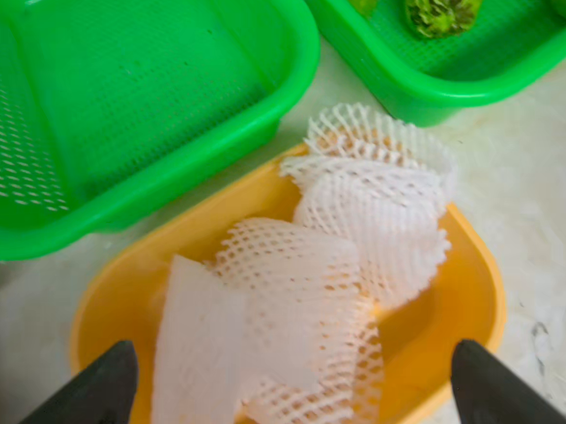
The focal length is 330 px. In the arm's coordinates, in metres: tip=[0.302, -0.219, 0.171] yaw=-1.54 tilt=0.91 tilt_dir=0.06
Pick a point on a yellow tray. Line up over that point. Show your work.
Yellow tray: pixel (459, 310)
Going straight down, the gripper lands at: (299, 349)
Error right in the picture ≈ 0.103 m
Error up in the picture ≈ 0.020 m
Picture right, in the arm's axes = (cos(yaw), sin(yaw)) = (cos(-1.54), sin(-1.54)) = (0.031, -1.000)
Picture up, in the arm's axes = (-sin(yaw), cos(yaw)) = (1.000, 0.031)
Move = error right * picture right + error up * picture up = 0.103 * (0.031, -1.000) + 0.020 * (1.000, 0.031) = (0.023, -0.102) m
Goal = tip + move = (0.302, -0.219) + (0.023, -0.102) = (0.325, -0.321) m
Length of the move = sqrt(0.023^2 + (-0.102)^2) = 0.105 m
Lined up already (within 0.02 m)? 0.105 >= 0.02, so no
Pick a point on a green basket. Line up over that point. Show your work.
Green basket: pixel (111, 40)
Going straight down, the gripper lands at: (299, 349)
Error right in the picture ≈ -0.205 m
Error up in the picture ≈ 0.285 m
Picture right, in the arm's axes = (cos(yaw), sin(yaw)) = (cos(-1.54), sin(-1.54)) = (0.031, -1.000)
Picture up, in the arm's axes = (-sin(yaw), cos(yaw)) = (1.000, 0.031)
Move = error right * picture right + error up * picture up = -0.205 * (0.031, -1.000) + 0.285 * (1.000, 0.031) = (0.279, 0.214) m
Goal = tip + move = (0.302, -0.219) + (0.279, 0.214) = (0.581, -0.005) m
Length of the move = sqrt(0.279^2 + 0.214^2) = 0.352 m
Lined up already (within 0.02 m)? 0.352 >= 0.02, so no
